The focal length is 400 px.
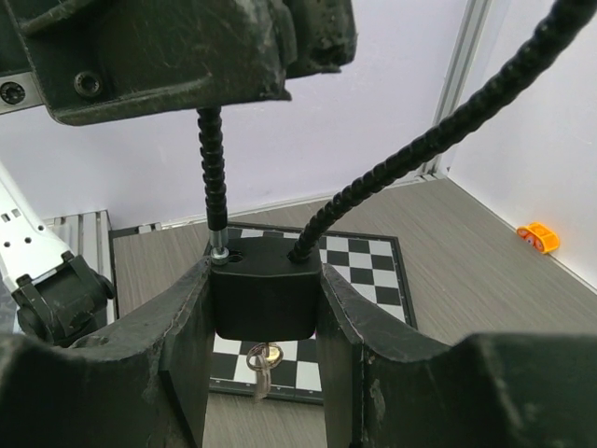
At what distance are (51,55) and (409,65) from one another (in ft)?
2.655

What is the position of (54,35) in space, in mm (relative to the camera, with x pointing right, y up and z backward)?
(-59, 46, -93)

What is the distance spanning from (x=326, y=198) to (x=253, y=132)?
200 millimetres

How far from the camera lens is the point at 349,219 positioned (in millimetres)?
764

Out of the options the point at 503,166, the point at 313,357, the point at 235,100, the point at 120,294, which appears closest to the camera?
the point at 235,100

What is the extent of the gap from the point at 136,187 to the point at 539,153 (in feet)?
2.381

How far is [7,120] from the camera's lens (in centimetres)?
58.0

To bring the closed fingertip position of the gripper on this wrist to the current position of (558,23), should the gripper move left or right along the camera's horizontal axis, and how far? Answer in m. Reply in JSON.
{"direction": "right", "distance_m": 0.051}

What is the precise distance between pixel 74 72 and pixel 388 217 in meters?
0.720

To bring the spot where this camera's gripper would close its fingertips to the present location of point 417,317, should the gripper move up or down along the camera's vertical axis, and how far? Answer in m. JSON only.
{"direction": "down", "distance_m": 0.117}

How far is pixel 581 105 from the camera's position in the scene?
2.151 ft

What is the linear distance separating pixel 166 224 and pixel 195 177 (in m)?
0.107

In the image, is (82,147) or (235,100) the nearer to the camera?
(235,100)

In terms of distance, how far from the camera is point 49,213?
692 millimetres

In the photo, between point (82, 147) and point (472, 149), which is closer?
point (82, 147)

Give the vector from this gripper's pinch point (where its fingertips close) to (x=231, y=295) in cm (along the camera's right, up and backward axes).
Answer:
(-0.9, -0.5, 2.4)

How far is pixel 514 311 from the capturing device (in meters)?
0.614

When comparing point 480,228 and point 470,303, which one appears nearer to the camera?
point 470,303

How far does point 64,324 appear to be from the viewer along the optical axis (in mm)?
399

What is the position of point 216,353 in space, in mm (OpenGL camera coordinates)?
(-101, -159, -489)

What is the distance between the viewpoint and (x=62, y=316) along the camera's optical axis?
15.61 inches

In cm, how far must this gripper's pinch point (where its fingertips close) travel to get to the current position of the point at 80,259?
34.9

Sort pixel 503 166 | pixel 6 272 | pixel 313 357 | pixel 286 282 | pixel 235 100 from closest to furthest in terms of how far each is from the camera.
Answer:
pixel 235 100 < pixel 286 282 < pixel 6 272 < pixel 313 357 < pixel 503 166

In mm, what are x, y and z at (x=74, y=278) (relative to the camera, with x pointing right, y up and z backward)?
(-239, -58, -413)

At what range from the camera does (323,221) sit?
0.370 ft

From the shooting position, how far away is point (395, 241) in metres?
0.691

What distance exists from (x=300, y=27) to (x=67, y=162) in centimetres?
71.2
